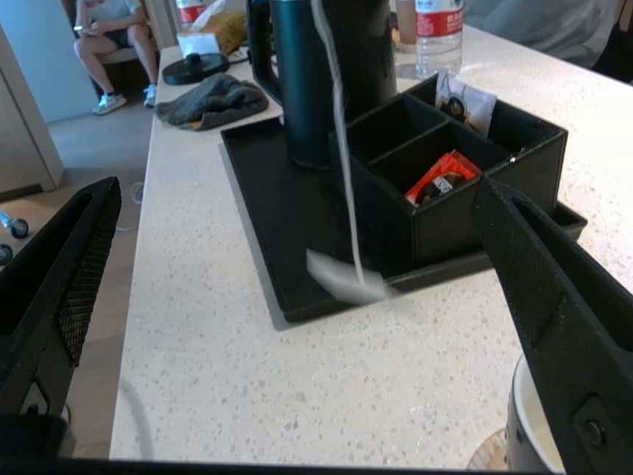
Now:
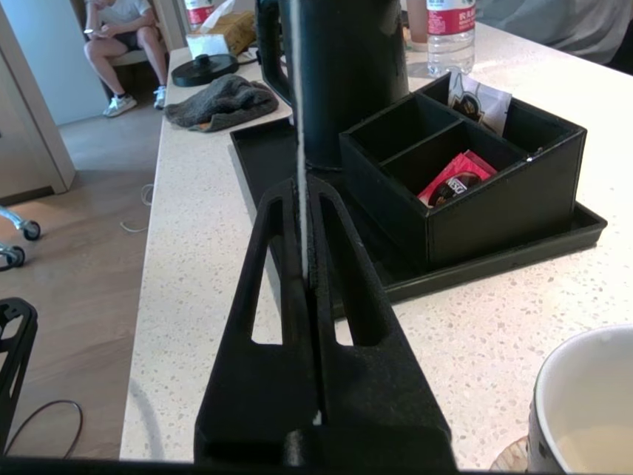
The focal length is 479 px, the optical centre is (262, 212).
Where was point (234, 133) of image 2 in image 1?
[224, 132]
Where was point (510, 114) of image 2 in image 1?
[495, 115]
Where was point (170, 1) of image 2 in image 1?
[161, 0]
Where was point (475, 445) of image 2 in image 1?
[458, 436]
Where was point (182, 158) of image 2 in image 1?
[172, 156]
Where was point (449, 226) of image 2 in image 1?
[435, 224]
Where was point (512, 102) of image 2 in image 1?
[496, 104]
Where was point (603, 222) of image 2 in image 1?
[584, 221]
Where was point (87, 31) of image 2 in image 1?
[77, 28]
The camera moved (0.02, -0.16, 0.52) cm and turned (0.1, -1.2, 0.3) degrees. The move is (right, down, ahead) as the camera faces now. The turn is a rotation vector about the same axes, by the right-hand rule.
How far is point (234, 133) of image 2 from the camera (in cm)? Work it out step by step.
In image 1: (224, 132)
Lens distortion: small
Corrected for the turn = (224, 132) rotated by (-0.1, 1.2, -0.3) degrees = (234, 133)
Parallax in x = 234 − 234 = 0 px, too small to triangulate
Depth by eye ≈ 63.6 cm
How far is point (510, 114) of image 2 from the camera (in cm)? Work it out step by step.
In image 1: (495, 115)
Lens distortion: small
Corrected for the turn = (495, 115) rotated by (-0.1, 1.2, -0.3) degrees = (507, 114)
Parallax in x = 507 − 510 = -3 px, too small to triangulate
Depth by eye ≈ 36.9 cm
